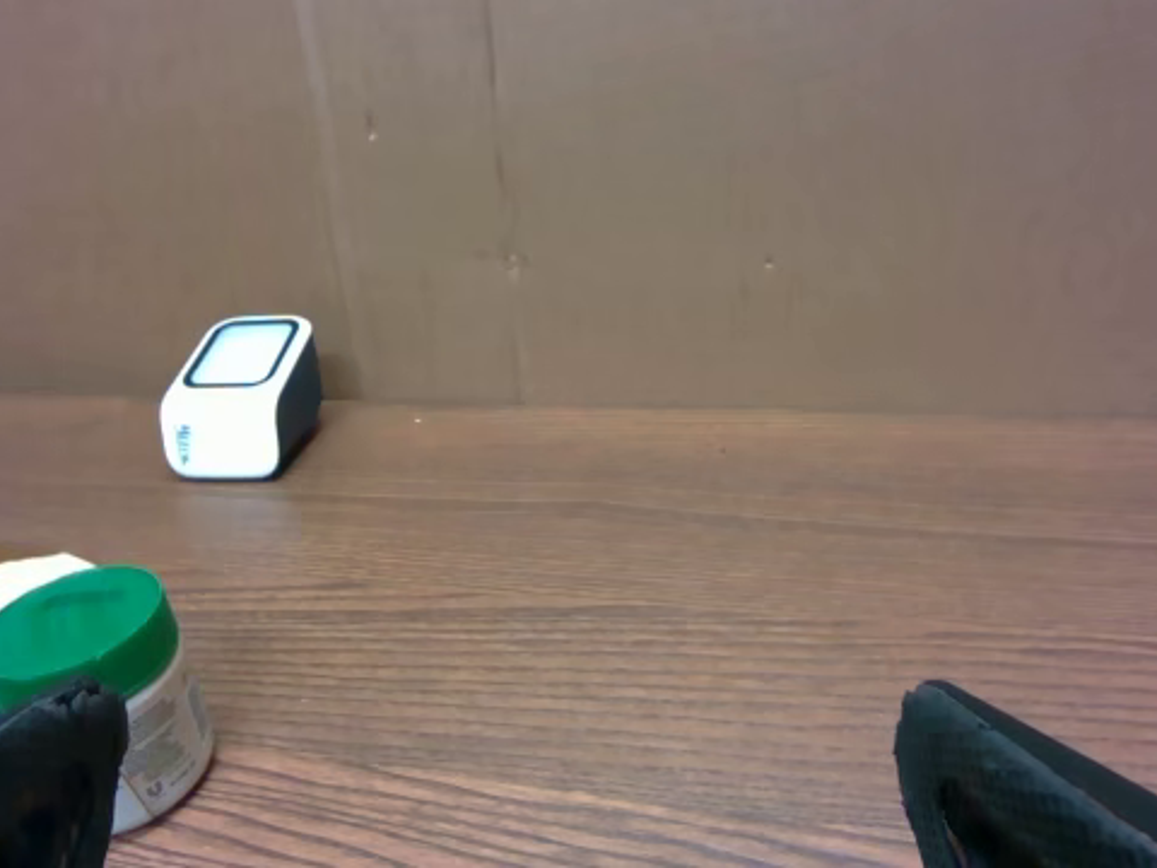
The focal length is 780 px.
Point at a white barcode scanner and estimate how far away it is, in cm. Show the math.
Position in the image: (247, 394)
Edge pixels: (165, 397), (319, 397)
Size in the image = 319 - 165 = 154 px
Real size ≈ 11.1 cm
Depth = focal length × real size / size in the image = 780 × 11.1 / 154 = 56.2 cm
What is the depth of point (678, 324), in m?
0.601
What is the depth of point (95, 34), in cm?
62.0
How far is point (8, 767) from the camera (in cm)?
7.5
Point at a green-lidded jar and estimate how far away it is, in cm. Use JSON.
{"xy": [90, 628], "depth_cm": 28.5}
